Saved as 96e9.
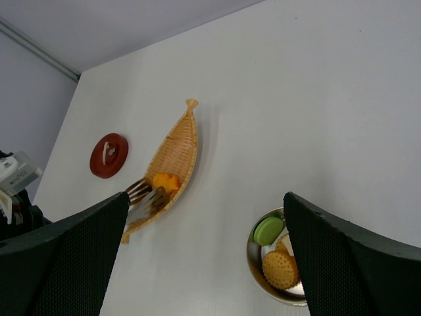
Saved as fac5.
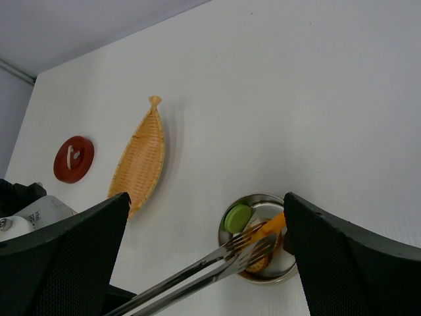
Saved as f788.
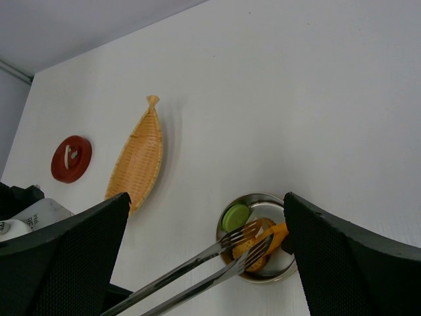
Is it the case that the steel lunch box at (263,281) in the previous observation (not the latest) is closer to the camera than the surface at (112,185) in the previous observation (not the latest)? Yes.
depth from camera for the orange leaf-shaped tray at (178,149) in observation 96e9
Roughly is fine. 20 inches.
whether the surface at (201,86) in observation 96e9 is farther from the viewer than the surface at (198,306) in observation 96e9 Yes.
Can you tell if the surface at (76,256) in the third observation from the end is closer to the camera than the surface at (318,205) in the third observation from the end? Yes.
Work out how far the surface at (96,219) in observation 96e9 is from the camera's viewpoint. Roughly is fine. 4 inches.
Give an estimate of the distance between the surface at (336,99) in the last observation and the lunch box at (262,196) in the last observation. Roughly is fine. 7 inches.
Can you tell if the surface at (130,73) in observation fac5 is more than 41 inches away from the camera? No.
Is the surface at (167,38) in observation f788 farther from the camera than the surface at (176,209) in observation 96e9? Yes.
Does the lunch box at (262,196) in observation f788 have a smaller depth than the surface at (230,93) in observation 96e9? Yes.
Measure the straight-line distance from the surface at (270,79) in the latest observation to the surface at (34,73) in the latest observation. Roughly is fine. 34 inches.
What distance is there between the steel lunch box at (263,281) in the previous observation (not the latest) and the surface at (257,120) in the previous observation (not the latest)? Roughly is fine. 10 inches.
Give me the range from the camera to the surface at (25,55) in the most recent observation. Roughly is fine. 32 inches.
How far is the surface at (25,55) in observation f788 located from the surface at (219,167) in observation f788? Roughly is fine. 31 inches.
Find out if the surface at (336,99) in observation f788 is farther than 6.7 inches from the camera Yes.
